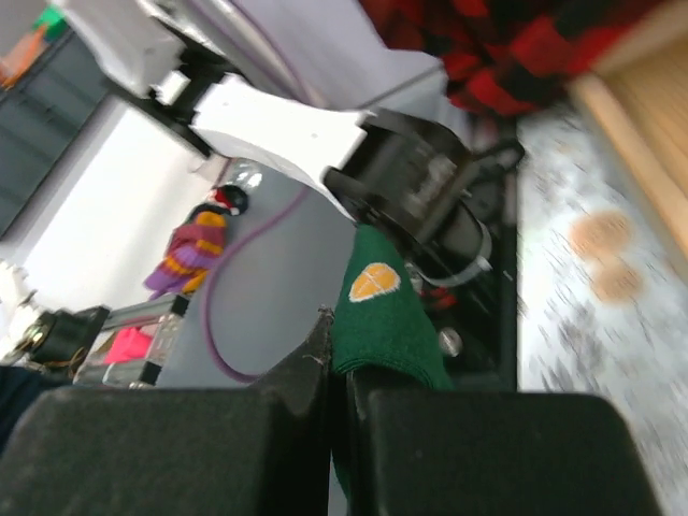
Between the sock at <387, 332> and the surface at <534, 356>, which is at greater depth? the surface at <534, 356>
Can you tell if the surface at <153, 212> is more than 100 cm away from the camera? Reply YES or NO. YES
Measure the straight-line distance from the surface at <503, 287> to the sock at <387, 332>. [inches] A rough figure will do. 10 in
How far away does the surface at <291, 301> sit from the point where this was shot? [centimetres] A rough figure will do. 49 cm
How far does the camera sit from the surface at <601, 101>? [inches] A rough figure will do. 11 in
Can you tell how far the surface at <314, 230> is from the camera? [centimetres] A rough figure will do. 54 cm
